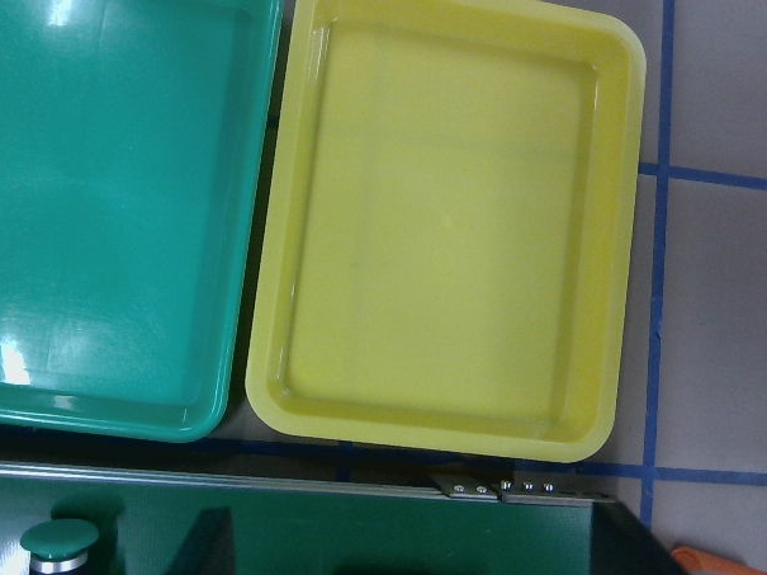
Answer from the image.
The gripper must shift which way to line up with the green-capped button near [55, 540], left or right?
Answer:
Left.
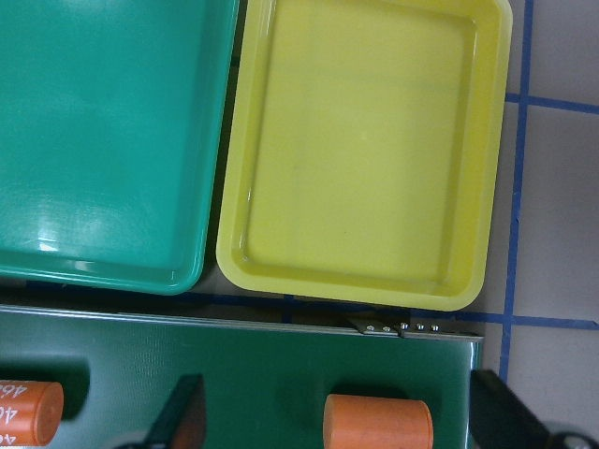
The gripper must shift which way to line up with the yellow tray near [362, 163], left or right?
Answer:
Right.
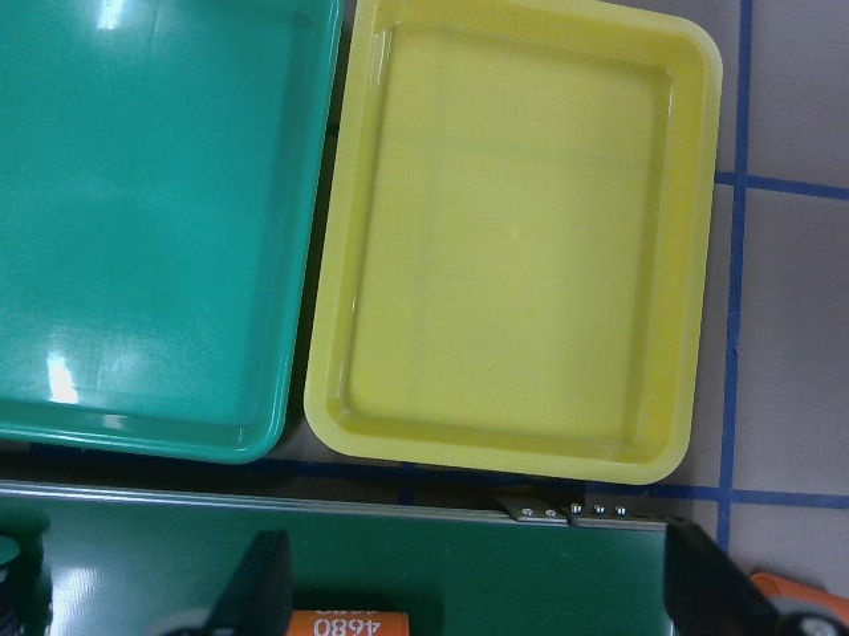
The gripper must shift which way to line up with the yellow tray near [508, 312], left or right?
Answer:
Right.
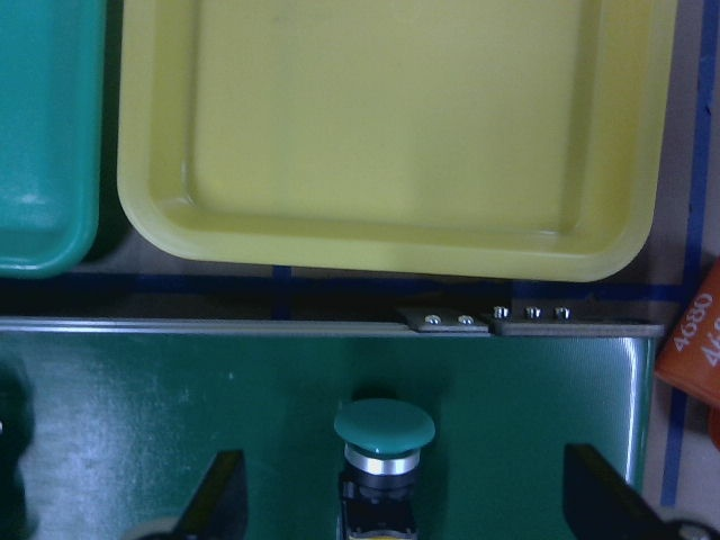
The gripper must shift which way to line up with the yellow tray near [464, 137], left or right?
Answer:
Right.
